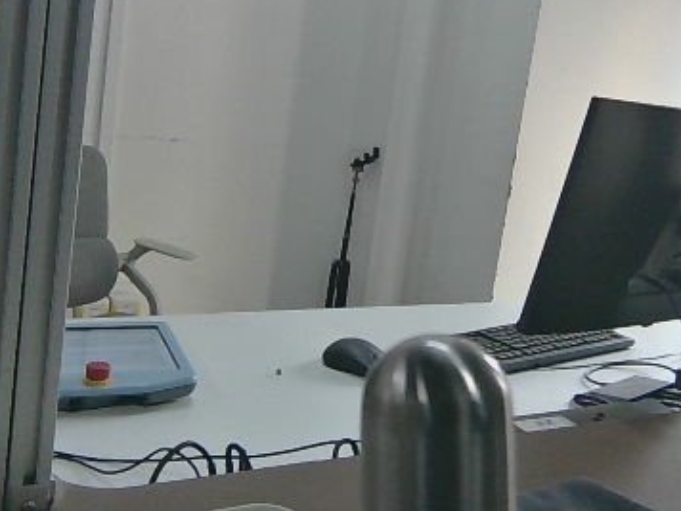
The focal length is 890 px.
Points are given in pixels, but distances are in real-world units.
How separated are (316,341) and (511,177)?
1223mm

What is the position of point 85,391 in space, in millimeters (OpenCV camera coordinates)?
(-303, 160, 1088)

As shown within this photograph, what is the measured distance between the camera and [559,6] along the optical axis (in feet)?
7.905

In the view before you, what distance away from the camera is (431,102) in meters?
2.712

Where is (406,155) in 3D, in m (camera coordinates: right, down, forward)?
(0.205, -0.308, 2.739)

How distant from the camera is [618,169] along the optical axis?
43.67 inches

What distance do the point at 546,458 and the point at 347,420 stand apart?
1.120 feet

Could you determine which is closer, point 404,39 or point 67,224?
point 67,224

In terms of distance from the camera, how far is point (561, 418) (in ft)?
3.569

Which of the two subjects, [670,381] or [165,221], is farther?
[165,221]

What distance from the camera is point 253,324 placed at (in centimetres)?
149.0

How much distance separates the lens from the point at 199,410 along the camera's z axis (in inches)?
44.62

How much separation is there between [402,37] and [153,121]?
0.797 meters

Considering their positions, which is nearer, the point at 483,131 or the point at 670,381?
the point at 670,381

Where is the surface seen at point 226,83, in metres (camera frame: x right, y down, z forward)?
(-0.352, -0.532, 2.731)

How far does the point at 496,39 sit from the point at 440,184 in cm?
48.3

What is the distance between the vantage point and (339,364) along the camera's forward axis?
1.337m

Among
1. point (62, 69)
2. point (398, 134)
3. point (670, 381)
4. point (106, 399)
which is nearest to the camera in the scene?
point (62, 69)

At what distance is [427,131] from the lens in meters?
2.736

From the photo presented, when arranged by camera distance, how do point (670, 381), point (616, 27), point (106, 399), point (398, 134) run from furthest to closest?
point (398, 134) → point (616, 27) → point (670, 381) → point (106, 399)

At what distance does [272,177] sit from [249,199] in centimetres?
10.6

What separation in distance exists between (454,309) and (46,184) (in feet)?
3.962

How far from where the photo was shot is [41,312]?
635mm
